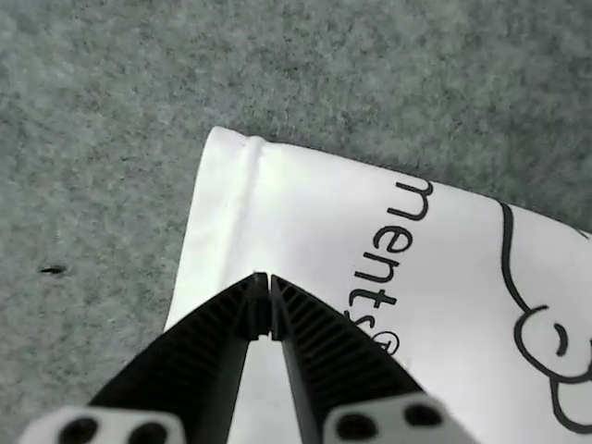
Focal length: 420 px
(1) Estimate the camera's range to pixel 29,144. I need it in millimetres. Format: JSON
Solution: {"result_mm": 146}
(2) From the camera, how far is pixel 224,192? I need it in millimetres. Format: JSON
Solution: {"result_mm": 145}
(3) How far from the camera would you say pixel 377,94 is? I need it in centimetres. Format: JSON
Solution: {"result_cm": 14.3}
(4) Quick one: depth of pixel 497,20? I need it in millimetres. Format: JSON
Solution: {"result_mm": 138}
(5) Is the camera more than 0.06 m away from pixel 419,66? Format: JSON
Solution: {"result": true}
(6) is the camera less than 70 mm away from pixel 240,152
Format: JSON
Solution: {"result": false}
